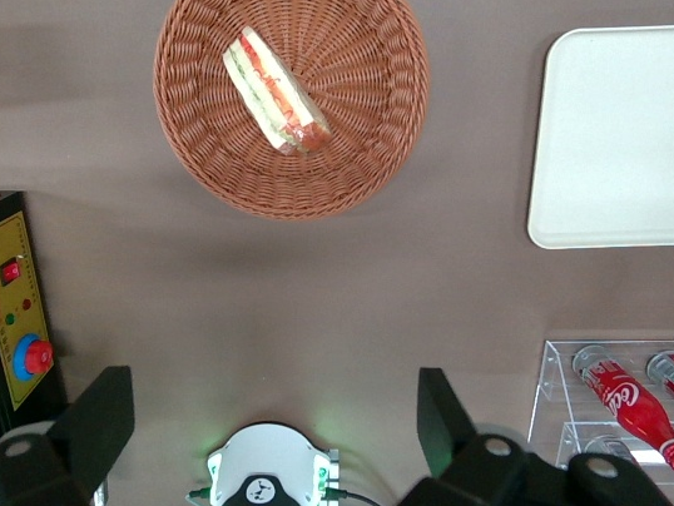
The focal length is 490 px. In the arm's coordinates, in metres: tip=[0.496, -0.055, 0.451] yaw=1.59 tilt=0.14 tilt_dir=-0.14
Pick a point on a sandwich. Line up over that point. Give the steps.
Sandwich: pixel (274, 90)
Where the gripper would land: (310, 152)
Gap right in the image ≈ -0.033 m
Gap up in the image ≈ 0.076 m
Image right, in the arm's axes = (cos(yaw), sin(yaw)) = (cos(1.59), sin(1.59)) = (-0.019, 1.000)
Image up, in the arm's axes = (-sin(yaw), cos(yaw)) = (-1.000, -0.019)
Move = gap right * image right + gap up * image up = -0.033 * (-0.019, 1.000) + 0.076 * (-1.000, -0.019) = (-0.075, -0.034) m
Goal = tip + move = (0.496, -0.055) + (-0.075, -0.034) = (0.421, -0.089) m
Distance to move = sqrt((-0.075)^2 + (-0.034)^2) = 0.082 m
Lined up before moving (within 0.02 m)? 0.082 >= 0.02, so no
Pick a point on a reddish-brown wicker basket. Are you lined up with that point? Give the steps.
Reddish-brown wicker basket: pixel (375, 150)
Where the gripper would land: (310, 152)
Gap right in the image ≈ 0.075 m
Gap up in the image ≈ 0.005 m
Image right, in the arm's axes = (cos(yaw), sin(yaw)) = (cos(1.59), sin(1.59)) = (-0.019, 1.000)
Image up, in the arm's axes = (-sin(yaw), cos(yaw)) = (-1.000, -0.019)
Move = gap right * image right + gap up * image up = 0.075 * (-0.019, 1.000) + 0.005 * (-1.000, -0.019) = (-0.006, 0.075) m
Goal = tip + move = (0.496, -0.055) + (-0.006, 0.075) = (0.490, 0.020) m
Distance to move = sqrt((-0.006)^2 + 0.075^2) = 0.075 m
Lined up (within 0.02 m)? 0.075 >= 0.02, so no
